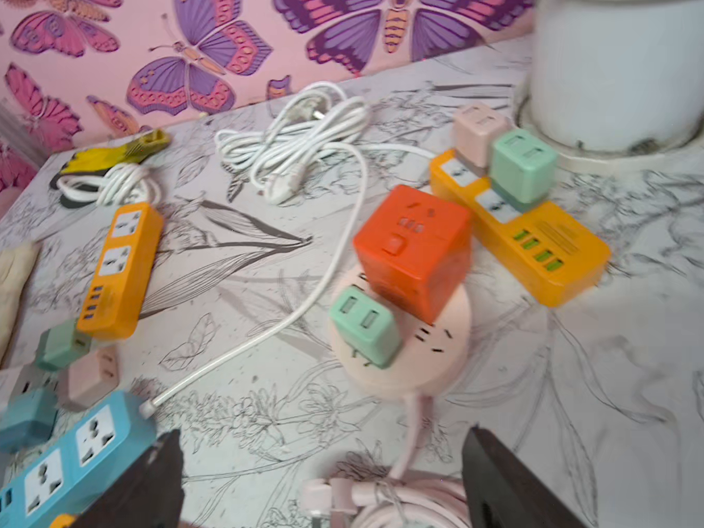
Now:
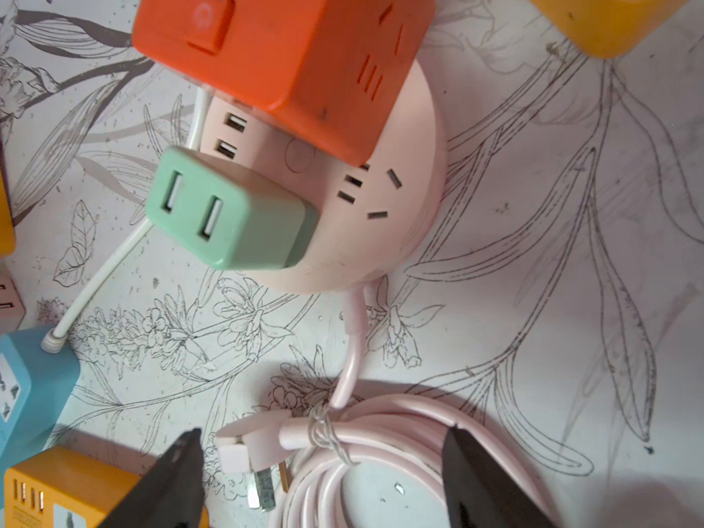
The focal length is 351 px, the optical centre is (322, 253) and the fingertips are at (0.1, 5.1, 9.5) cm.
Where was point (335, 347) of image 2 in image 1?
[391, 444]
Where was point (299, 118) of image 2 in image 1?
[423, 288]
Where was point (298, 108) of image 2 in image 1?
[425, 284]
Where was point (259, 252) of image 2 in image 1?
[382, 347]
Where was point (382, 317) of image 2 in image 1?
[427, 425]
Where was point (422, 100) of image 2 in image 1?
[464, 301]
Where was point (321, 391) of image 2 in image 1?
[376, 476]
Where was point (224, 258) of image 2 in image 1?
[373, 339]
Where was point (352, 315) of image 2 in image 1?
[410, 417]
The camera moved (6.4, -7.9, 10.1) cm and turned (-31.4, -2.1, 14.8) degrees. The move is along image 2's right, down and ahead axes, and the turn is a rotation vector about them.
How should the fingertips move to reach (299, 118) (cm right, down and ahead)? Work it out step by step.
Match in image 1: (423, 288)
Lens distortion: small
Without the rotation = (423, 288) rotated by (31.4, 2.1, -14.8) degrees = (430, 51)
Disparity in x = 430 - 299 = 131 px
Pixels from centre = 430 - 322 = 108 px
Depth = (focal length * move right - pixels from centre * move ahead) / disparity = (351 * 6.4 - 108 * 10.1) / 131 = (2246.4 - 1090.8) / 131 = 1155.6 / 131 = 8.8 cm
Right of the camera ≈ -0.6 cm
Down from the camera ≈ -3.2 cm
Offset = (right, down, depth) - fingertips = (-0.6, -3.2, 8.8) - (0.1, 5.1, 9.5) = (-0.7, -8.3, -0.7) cm
Between the fingers? no
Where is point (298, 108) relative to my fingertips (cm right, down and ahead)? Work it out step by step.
Match in image 1: (425, 284)
Lens distortion: small
Without the rotation = (425, 284) rotated by (31.4, 2.1, -14.8) degrees = (432, 45)
Disparity in x = 432 - 298 = 134 px
Pixels from centre = 432 - 322 = 110 px
Depth = (focal length * move right - pixels from centre * move ahead) / disparity = (351 * 6.4 - 110 * 10.1) / 134 = (2246.4 - 1111) / 134 = 1135.4 / 134 = 8.5 cm
Right of the camera ≈ -0.6 cm
Down from the camera ≈ -3.3 cm
Offset = (right, down, depth) - fingertips = (-0.6, -3.3, 8.5) - (0.1, 5.1, 9.5) = (-0.7, -8.4, -1.0) cm
Between the fingers? no
